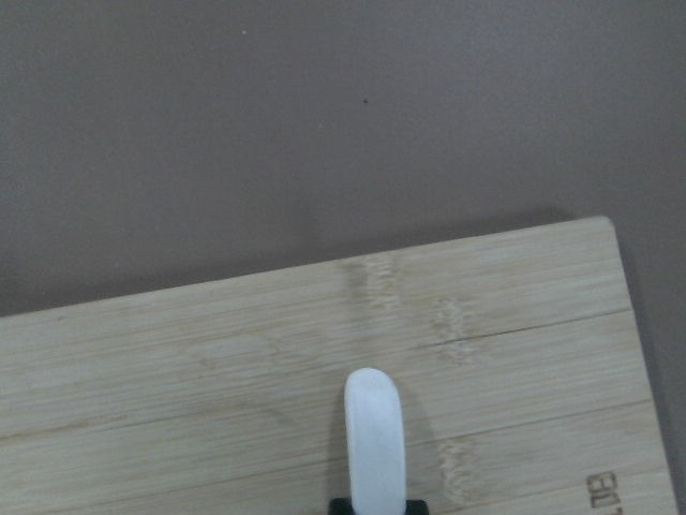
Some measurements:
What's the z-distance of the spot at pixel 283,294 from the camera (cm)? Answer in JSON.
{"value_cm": 16.7}
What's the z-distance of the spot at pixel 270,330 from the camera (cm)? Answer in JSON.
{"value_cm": 16.5}
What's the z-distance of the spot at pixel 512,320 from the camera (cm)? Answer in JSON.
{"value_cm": 16.8}
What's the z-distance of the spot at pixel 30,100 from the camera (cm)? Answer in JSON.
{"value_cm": 18.6}
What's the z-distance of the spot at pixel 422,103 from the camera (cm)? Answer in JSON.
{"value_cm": 19.2}
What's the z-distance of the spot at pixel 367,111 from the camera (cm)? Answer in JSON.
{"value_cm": 19.1}
